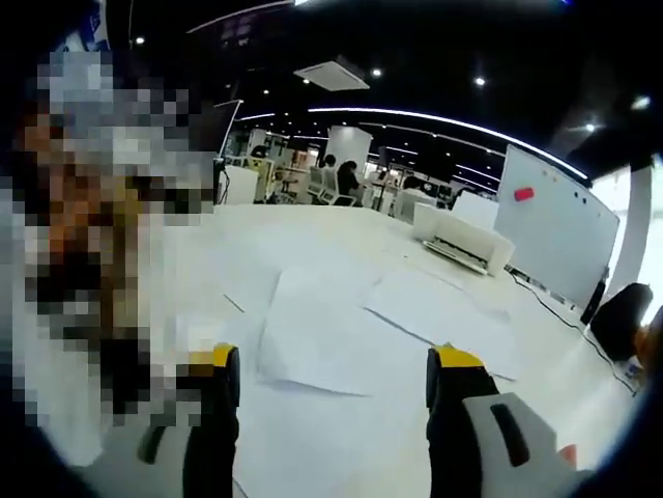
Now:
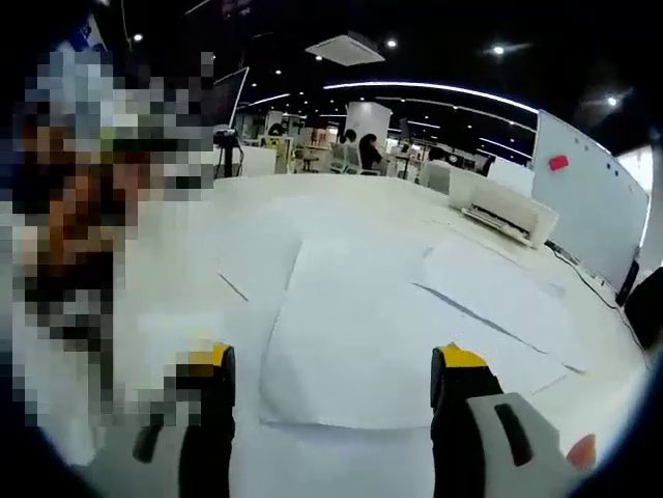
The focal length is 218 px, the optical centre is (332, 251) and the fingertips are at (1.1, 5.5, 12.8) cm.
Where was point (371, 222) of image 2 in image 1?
[338, 256]
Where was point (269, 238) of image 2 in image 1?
[258, 267]
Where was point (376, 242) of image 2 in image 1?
[340, 273]
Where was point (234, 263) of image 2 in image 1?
[226, 283]
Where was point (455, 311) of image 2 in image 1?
[396, 331]
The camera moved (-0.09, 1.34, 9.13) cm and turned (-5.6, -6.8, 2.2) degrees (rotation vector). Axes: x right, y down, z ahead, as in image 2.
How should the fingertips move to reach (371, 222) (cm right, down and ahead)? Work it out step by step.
Same point in image 1: (338, 256)
Lens distortion: small
Corrected for the turn = (338, 256) rotated by (5.6, 6.8, -2.2) degrees = (364, 234)
Shift in y = 234 - 222 = 12 px
Pixels from centre = 234 - 251 = -17 px
Depth = (focal length * move down - pixels from centre * move ahead) / shift = (218 * 1.34 - (-17) * 9.13) / 12 = (292.12 - (-155.21)) / 12 = 447.33 / 12 = 37.3 cm
Right of the camera ~ 6.8 cm
Down from the camera ~ -5.1 cm
Offset = (right, down, depth) - fingertips = (6.8, -5.1, 37.3) - (1.1, 5.5, 12.8) = (5.7, -10.6, 24.5) cm
Is that point where the fingertips would close? no
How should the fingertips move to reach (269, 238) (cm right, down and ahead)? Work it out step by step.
Same point in image 1: (258, 267)
Lens distortion: too large to triangulate
Depth ~ 26.2 cm
Right of the camera ~ -7.7 cm
Down from the camera ~ -1.7 cm
Offset = (right, down, depth) - fingertips = (-7.7, -1.7, 26.2) - (1.1, 5.5, 12.8) = (-8.8, -7.2, 13.4) cm
Is that point where the fingertips would close? no
